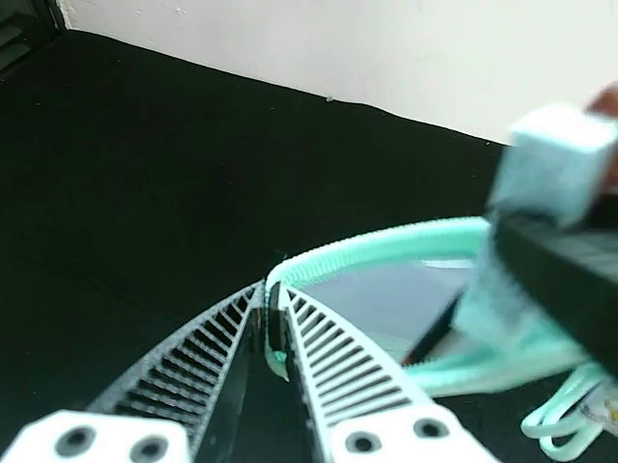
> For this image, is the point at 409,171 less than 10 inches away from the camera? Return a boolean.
false
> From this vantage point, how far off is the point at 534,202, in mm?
Depth: 112 millimeters.
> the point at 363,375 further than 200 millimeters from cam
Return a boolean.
false
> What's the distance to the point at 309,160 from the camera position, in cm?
The point at 309,160 sits about 46.5 centimeters away.
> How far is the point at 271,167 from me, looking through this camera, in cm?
Around 45.9 centimeters.
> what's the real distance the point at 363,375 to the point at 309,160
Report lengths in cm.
Around 38.5 centimeters.
